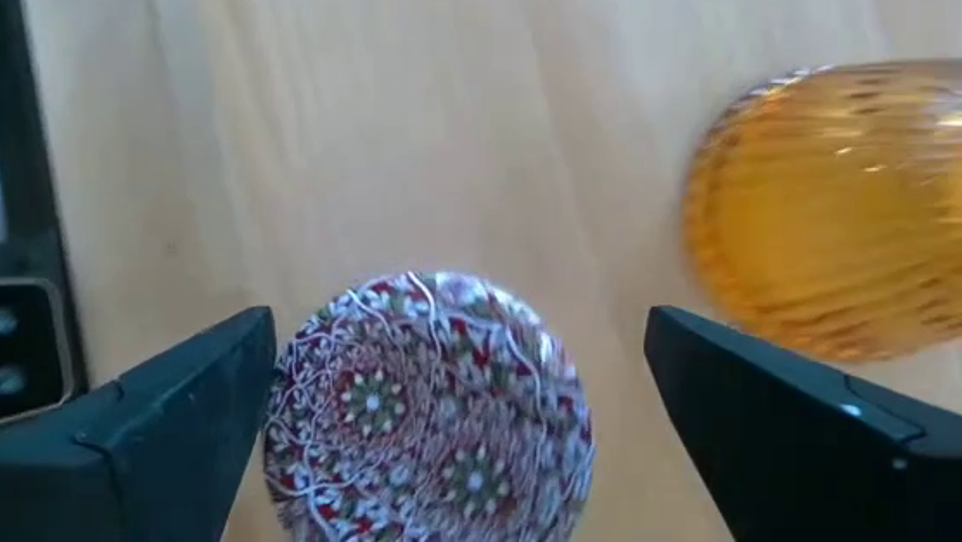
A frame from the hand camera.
* **sideways and up-down gripper shift to the mauve patterned round holder seen at [431, 409]:** left: 8 mm and down: 11 mm
